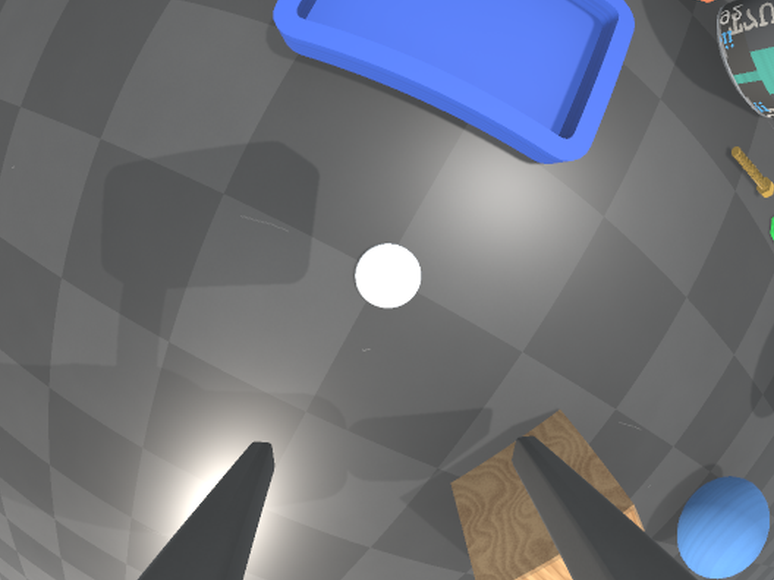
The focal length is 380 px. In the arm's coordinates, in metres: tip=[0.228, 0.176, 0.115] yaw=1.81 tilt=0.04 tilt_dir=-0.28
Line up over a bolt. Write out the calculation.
Bolt: pixel (760, 182)
Going straight down, the gripper lands at: (393, 418)
Offset right in the picture ≈ 0.151 m
Offset up in the picture ≈ 0.099 m
Picture right, in the arm's axes = (cos(yaw), sin(yaw)) = (cos(1.81), sin(1.81)) = (-0.237, 0.972)
Picture up, in the arm's axes = (-sin(yaw), cos(yaw)) = (-0.972, -0.237)
Move = offset right · picture right + offset up · picture up = 0.151 · (-0.237, 0.972) + 0.099 · (-0.972, -0.237) = (-0.132, 0.123) m
Goal = tip + move = (0.228, 0.176) + (-0.132, 0.123) = (0.096, 0.299) m
Distance to move = √((-0.132)² + 0.123²) = 0.180 m
Already lined up (within 0.02 m)? 0.180 ≥ 0.02, so no
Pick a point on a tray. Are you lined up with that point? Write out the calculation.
Tray: pixel (481, 44)
Going straight down, the gripper lands at: (393, 418)
Offset right in the picture ≈ 0.024 m
Offset up in the picture ≈ 0.119 m
Picture right, in the arm's axes = (cos(yaw), sin(yaw)) = (cos(1.81), sin(1.81)) = (-0.237, 0.972)
Picture up, in the arm's axes = (-sin(yaw), cos(yaw)) = (-0.972, -0.237)
Move = offset right · picture right + offset up · picture up = 0.024 · (-0.237, 0.972) + 0.119 · (-0.972, -0.237) = (-0.121, -0.005) m
Goal = tip + move = (0.228, 0.176) + (-0.121, -0.005) = (0.107, 0.171) m
Distance to move = √((-0.121)² + (-0.005)²) = 0.121 m
Lined up (within 0.02 m)? 0.121 ≥ 0.02, so no
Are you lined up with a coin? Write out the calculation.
Coin: pixel (387, 276)
Going straight down, the gripper lands at: (393, 418)
Offset right in the picture ≈ -0.002 m
Offset up in the picture ≈ 0.049 m
Picture right, in the arm's axes = (cos(yaw), sin(yaw)) = (cos(1.81), sin(1.81)) = (-0.237, 0.972)
Picture up, in the arm's axes = (-sin(yaw), cos(yaw)) = (-0.972, -0.237)
Move = offset right · picture right + offset up · picture up = -0.002 · (-0.237, 0.972) + 0.049 · (-0.972, -0.237) = (-0.047, -0.014) m
Goal = tip + move = (0.228, 0.176) + (-0.047, -0.014) = (0.181, 0.162) m
Distance to move = √((-0.047)² + (-0.014)²) = 0.049 m
Lined up (within 0.02 m)? 0.049 ≥ 0.02, so no
